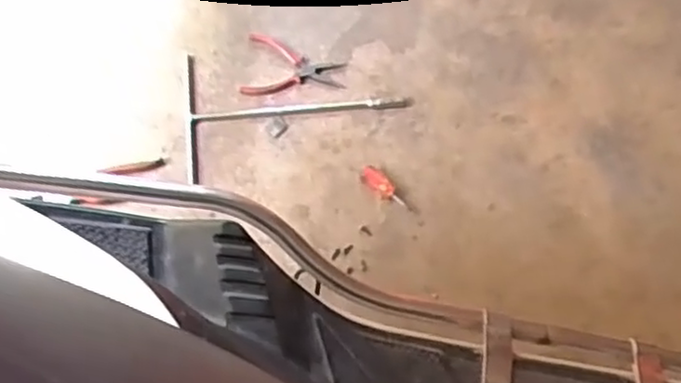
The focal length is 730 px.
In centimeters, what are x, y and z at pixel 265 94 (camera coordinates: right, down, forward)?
(-10.8, -14.0, 105.0)

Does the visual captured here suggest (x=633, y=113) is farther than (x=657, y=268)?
Yes

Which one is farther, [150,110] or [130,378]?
[150,110]

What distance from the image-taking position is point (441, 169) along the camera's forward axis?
1.013 meters

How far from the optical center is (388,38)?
107.6cm

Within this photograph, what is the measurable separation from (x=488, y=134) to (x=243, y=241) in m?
0.572

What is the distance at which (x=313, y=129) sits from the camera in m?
1.033

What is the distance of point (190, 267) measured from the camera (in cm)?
54.5

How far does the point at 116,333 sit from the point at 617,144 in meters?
0.934

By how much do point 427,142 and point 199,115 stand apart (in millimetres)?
328

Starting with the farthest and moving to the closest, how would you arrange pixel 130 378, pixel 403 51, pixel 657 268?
pixel 403 51, pixel 657 268, pixel 130 378

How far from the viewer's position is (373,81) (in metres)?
1.063

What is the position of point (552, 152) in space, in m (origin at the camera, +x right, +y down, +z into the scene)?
(0.297, -0.054, 1.021)

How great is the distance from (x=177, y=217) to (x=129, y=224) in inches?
1.57

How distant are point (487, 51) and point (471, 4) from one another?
78mm

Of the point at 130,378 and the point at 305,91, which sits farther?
the point at 305,91

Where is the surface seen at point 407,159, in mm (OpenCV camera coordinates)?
(93, -45, 1017)

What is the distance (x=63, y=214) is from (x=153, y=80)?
0.541m

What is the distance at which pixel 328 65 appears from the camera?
106.6 centimetres

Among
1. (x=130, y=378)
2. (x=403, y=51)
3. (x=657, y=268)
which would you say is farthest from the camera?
(x=403, y=51)

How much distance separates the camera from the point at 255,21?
110.2 centimetres

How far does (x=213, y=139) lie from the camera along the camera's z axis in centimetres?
102.8

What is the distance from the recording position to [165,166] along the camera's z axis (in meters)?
1.014
